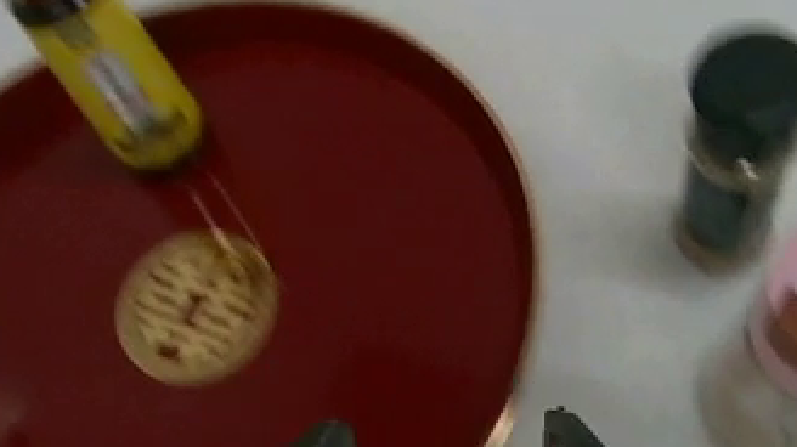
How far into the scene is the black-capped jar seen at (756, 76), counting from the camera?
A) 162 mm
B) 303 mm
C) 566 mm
B) 303 mm
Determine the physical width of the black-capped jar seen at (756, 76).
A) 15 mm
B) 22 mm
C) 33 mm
C) 33 mm
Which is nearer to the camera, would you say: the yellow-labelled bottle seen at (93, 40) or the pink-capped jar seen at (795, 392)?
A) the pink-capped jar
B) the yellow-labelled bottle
A) the pink-capped jar
